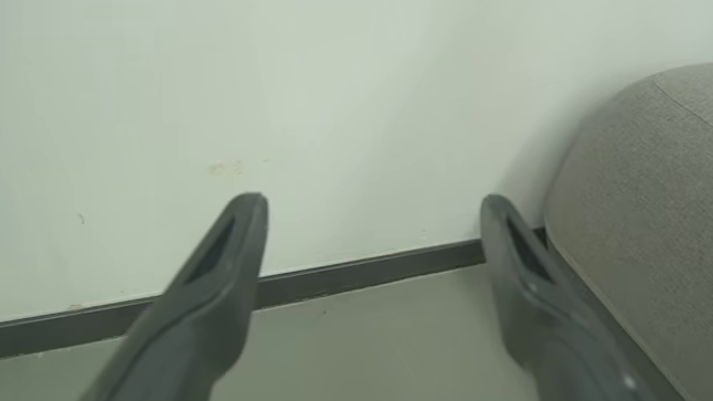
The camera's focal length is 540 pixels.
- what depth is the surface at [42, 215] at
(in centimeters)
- Looks like 47.2 centimeters.
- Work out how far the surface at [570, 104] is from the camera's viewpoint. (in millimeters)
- About 610 millimeters from the camera.
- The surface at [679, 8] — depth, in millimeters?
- Looks like 569 millimeters.
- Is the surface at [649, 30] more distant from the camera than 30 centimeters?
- yes
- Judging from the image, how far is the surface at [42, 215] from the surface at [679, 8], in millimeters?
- Straight line: 682 millimeters.
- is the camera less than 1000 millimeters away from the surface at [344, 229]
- yes
